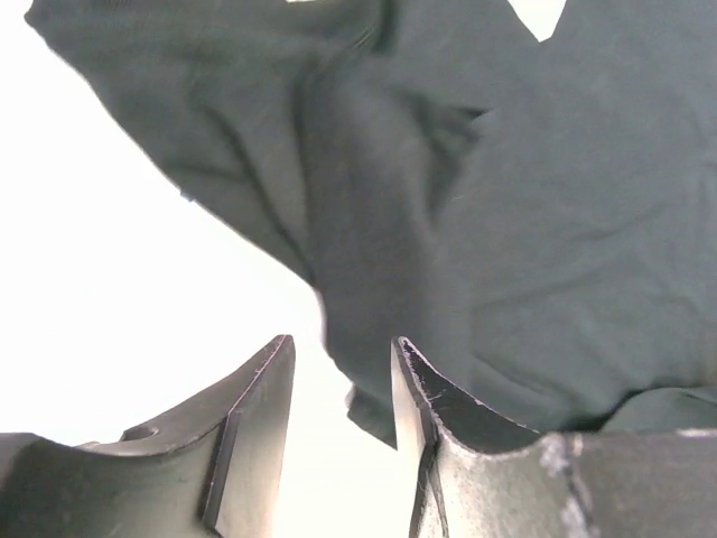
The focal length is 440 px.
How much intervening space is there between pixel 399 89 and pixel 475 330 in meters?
0.15

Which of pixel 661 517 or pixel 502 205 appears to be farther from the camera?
pixel 502 205

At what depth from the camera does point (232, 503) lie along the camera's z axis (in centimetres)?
7.5

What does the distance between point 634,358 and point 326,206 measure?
32.2cm

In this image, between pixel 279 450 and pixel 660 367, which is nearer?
pixel 279 450

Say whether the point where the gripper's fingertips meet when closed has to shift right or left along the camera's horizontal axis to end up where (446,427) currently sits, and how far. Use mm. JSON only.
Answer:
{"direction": "right", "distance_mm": 22}

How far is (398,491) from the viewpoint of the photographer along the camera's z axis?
26.0 centimetres

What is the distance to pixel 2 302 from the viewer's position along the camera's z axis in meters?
0.15

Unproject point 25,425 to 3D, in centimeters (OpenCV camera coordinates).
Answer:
(-12.7, 5.7, 16.1)

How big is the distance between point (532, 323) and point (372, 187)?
0.16m

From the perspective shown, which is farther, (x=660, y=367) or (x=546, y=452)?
(x=660, y=367)

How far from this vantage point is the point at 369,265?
21.8 centimetres

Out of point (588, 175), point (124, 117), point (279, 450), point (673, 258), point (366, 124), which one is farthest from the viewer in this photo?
point (673, 258)

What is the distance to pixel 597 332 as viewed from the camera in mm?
341

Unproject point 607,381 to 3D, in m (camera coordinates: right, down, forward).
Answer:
(0.201, 0.090, 0.359)

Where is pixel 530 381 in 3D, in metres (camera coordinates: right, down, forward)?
(0.117, 0.077, 0.308)

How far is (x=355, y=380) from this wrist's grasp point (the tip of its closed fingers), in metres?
0.09

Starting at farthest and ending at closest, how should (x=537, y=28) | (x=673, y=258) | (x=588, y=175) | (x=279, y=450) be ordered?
(x=673, y=258) > (x=588, y=175) > (x=537, y=28) > (x=279, y=450)

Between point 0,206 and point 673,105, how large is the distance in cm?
44.1

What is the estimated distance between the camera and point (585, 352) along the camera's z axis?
0.34 metres

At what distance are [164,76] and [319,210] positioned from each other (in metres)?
0.08

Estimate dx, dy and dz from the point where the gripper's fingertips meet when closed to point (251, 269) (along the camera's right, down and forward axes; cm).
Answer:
(-4.3, -2.6, 4.8)

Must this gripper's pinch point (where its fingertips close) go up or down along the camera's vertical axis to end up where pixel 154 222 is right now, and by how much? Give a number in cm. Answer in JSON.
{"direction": "up", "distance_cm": 4.4}

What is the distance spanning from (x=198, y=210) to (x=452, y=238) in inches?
5.46

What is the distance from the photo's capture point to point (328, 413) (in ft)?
0.75

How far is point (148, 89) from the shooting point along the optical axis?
165 mm

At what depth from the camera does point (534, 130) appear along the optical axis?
27.3 centimetres
